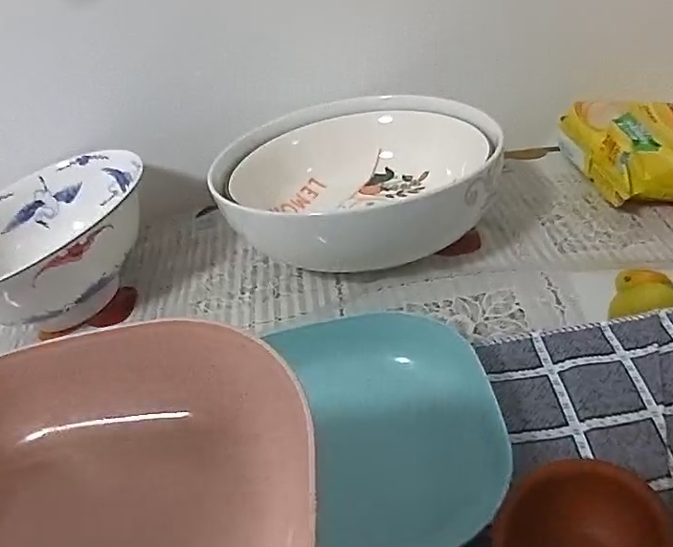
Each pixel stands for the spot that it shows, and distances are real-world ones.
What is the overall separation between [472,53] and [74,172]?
0.343 meters

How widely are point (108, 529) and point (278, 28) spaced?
0.406 metres

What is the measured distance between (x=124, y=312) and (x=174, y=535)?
0.293 meters

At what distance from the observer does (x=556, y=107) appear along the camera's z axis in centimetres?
49.6

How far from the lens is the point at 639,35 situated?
0.461 meters

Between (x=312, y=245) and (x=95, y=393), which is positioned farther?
(x=312, y=245)

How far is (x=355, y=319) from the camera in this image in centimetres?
30.0

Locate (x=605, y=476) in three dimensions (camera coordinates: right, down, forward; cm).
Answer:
(10.6, 7.2, 20.2)

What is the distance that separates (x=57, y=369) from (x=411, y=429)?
6.52 inches

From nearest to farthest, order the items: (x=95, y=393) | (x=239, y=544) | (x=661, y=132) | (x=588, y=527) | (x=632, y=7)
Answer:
(x=239, y=544)
(x=95, y=393)
(x=588, y=527)
(x=661, y=132)
(x=632, y=7)

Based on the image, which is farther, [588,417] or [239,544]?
[588,417]

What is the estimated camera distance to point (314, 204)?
44.5 cm

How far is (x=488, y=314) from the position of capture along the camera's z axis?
0.321 meters

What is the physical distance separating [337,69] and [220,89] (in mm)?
94

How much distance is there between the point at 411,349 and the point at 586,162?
25.0 centimetres

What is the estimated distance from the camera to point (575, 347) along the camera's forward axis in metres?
0.295

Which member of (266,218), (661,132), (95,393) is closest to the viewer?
(95,393)

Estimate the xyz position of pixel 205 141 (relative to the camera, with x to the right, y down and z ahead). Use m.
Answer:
(-0.107, -0.116, 0.487)

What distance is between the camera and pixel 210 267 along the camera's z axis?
427mm

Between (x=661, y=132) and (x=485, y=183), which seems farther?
(x=661, y=132)

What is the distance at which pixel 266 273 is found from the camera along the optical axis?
1.329ft

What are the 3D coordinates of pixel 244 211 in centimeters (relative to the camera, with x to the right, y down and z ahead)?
(-5.2, -3.7, 33.9)

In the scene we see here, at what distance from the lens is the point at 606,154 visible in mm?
403
